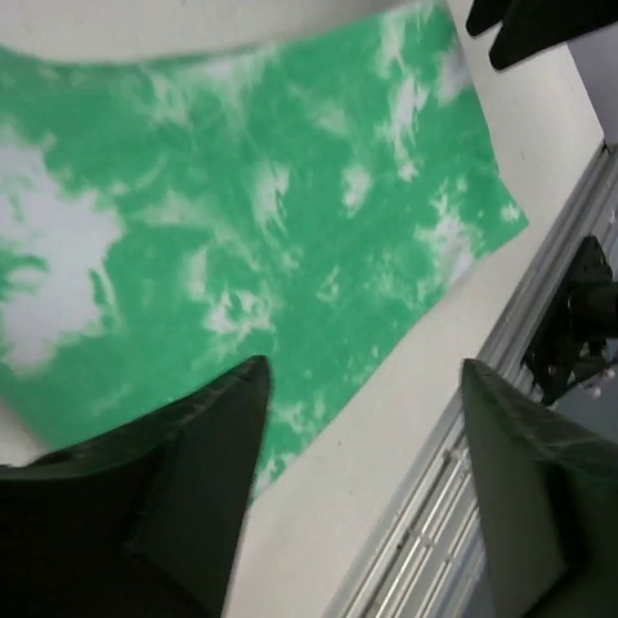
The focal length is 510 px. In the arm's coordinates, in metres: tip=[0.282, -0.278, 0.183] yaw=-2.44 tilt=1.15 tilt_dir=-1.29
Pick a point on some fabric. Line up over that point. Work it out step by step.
Fabric: at (192, 215)
Going straight down, the gripper lands at: (180, 368)
Gap right in the image ~ -0.001 m
Gap up in the image ~ 0.078 m
Image right, in the arm's axes = (cos(yaw), sin(yaw)) = (cos(-2.44), sin(-2.44)) = (-0.764, -0.645)
Image up, in the arm's axes = (-sin(yaw), cos(yaw)) = (0.645, -0.764)
Move = gap right * image right + gap up * image up = -0.001 * (-0.764, -0.645) + 0.078 * (0.645, -0.764) = (0.051, -0.059) m
Target = tip + move = (0.282, -0.278) + (0.051, -0.059) = (0.333, -0.337) m
Distance to move = sqrt(0.051**2 + (-0.059)**2) = 0.078 m
Lined up before the move (within 0.02 m)? 0.078 >= 0.02, so no
